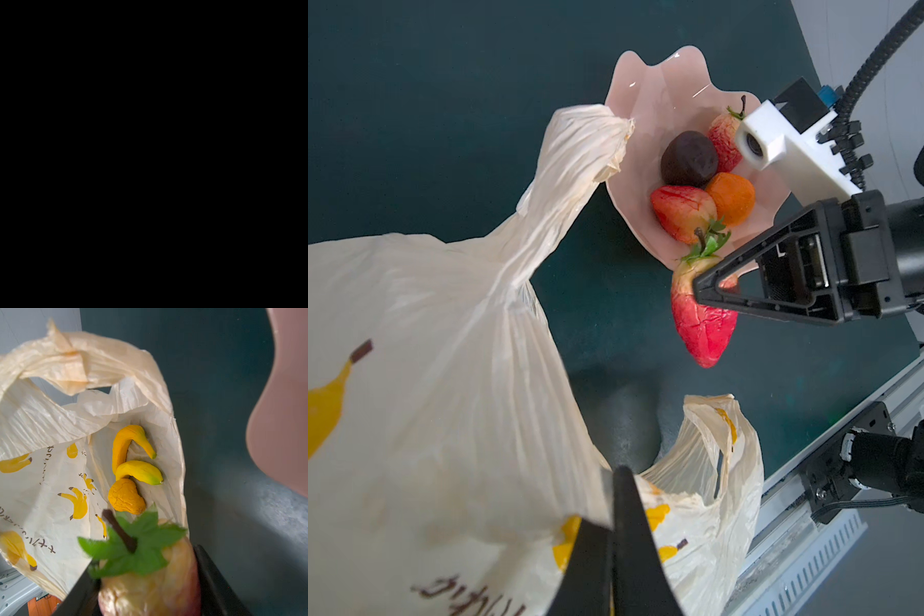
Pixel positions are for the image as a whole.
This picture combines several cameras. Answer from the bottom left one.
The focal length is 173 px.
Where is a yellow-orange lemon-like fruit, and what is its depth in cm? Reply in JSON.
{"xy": [126, 495], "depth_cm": 36.2}
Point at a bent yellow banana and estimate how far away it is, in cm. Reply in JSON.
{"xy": [121, 449], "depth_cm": 37.9}
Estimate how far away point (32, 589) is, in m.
0.377
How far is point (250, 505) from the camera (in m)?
0.176
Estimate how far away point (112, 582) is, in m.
0.066
